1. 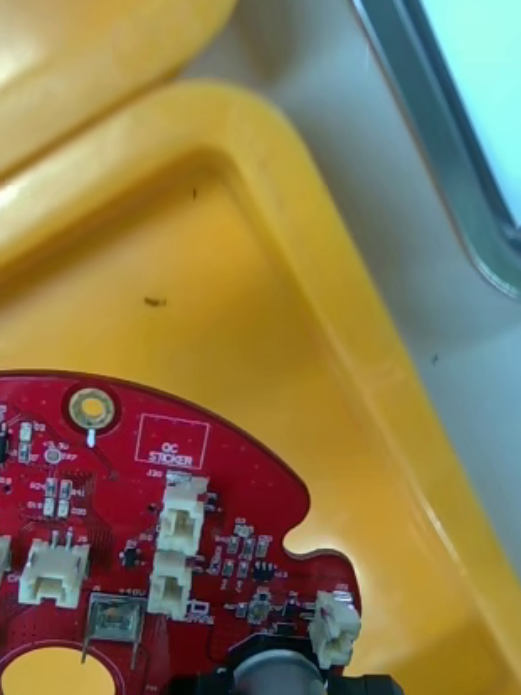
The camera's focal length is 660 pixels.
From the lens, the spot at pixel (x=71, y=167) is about six inches away.
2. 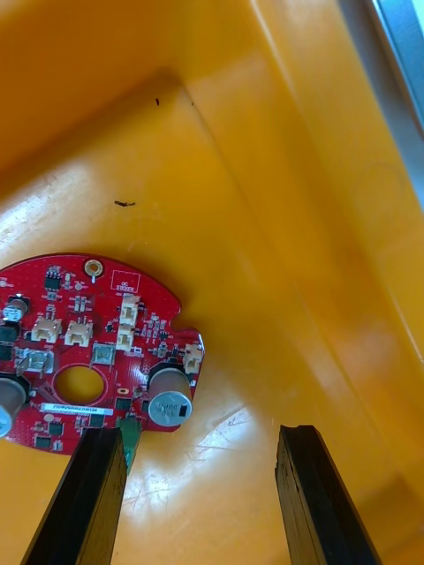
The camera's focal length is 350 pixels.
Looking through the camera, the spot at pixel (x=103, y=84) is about four inches away.
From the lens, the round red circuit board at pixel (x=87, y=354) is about five inches away.
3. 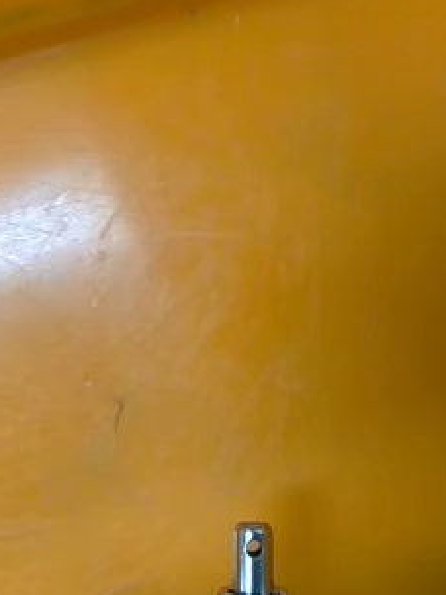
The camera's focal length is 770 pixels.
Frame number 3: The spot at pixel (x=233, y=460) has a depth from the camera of five inches.
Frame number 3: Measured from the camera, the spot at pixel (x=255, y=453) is five inches away.
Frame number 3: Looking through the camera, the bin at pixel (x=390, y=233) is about five inches away.
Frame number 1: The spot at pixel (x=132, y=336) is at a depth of nine inches.
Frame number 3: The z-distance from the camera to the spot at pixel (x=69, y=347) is five inches.
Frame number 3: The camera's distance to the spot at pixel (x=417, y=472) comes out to five inches.
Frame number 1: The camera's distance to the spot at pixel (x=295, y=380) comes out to ten inches.
